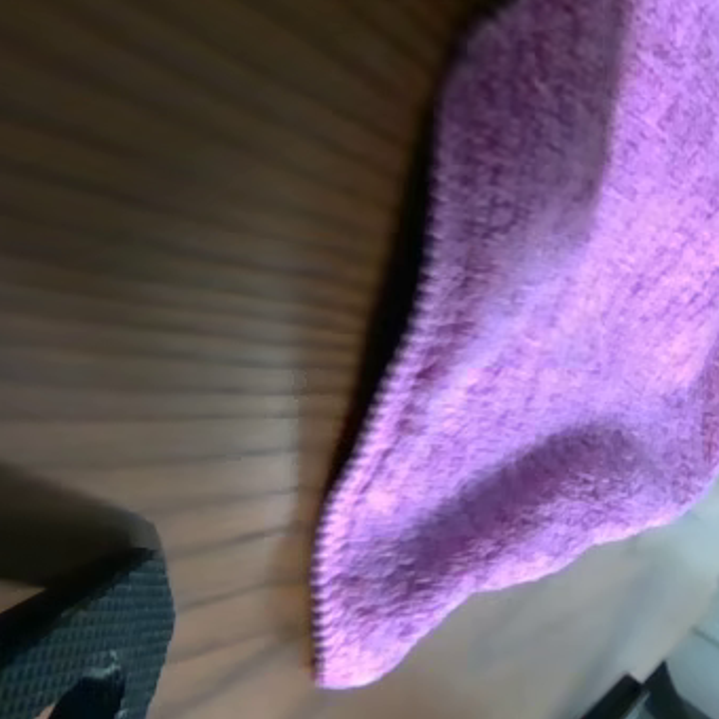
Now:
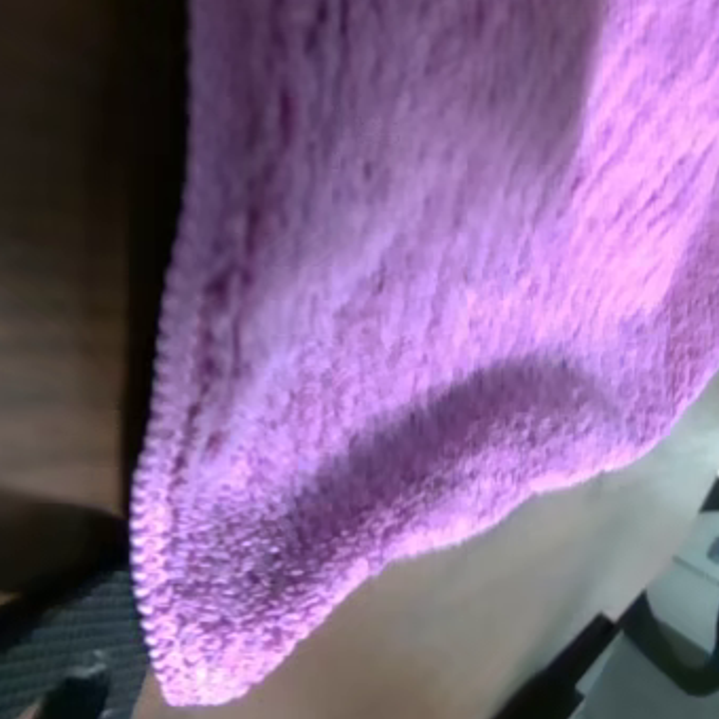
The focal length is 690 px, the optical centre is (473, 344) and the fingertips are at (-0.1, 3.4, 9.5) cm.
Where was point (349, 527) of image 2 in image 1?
[460, 550]
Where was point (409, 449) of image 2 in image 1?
[501, 496]
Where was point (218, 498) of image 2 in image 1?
[375, 519]
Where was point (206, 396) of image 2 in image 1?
[397, 445]
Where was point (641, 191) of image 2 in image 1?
[685, 294]
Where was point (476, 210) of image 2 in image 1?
[565, 313]
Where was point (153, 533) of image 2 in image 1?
[335, 537]
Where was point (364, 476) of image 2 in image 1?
[468, 515]
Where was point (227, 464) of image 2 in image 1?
[385, 495]
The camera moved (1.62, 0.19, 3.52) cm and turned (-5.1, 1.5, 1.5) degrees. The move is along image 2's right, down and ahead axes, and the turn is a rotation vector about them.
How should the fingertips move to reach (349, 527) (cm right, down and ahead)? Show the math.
In image 1: (460, 550)
Lens distortion: small
Without the rotation = (460, 550) rotated by (5.1, -1.5, -1.5) degrees = (447, 485)
Parallax in x = 447 − 349 = 98 px
Pixels from centre = 447 − 473 = -26 px
Depth = (focal length × move right − pixels from centre × move ahead) ÷ parallax = (690 × 1.62 − (-26) × 3.52) ÷ 98 = (1117.8 − (-91.52)) ÷ 98 = 1209.32 ÷ 98 = 12.3 cm
Right of the camera = (x − centre x) × depth ÷ focal length = (349 − 473) × 12.3 ÷ 690 = -2.2 cm
Down from the camera = (y − centre y) × depth ÷ focal length = (527 − 344) × 12.3 ÷ 690 = 3.3 cm
Offset = (right, down, depth) − fingertips = (-2.2, 3.3, 12.3) − (-0.1, 3.4, 9.5) = (-2.1, -0.1, 2.8) cm
Would the fingertips close on that exact spot? no
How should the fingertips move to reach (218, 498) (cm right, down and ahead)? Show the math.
In image 1: (375, 519)
Lens distortion: small
Without the rotation = (375, 519) rotated by (5.1, -1.5, -1.5) degrees = (362, 458)
Parallax in x = 362 − 218 = 144 px
Pixels from centre = 362 − 473 = -111 px
Depth = (focal length × move right − pixels from centre × move ahead) ÷ parallax = (690 × 1.62 − (-111) × 3.52) ÷ 144 = (1117.8 − (-390.72)) ÷ 144 = 1508.52 ÷ 144 = 10.5 cm
Right of the camera = (x − centre x) × depth ÷ focal length = (218 − 473) × 10.5 ÷ 690 = -3.9 cm
Down from the camera = (y − centre y) × depth ÷ focal length = (498 − 344) × 10.5 ÷ 690 = 2.3 cm
Offset = (right, down, depth) − fingertips = (-3.9, 2.3, 10.5) − (-0.1, 3.4, 9.5) = (-3.8, -1.1, 1.0) cm
Would the fingertips close on that exact spot? maybe
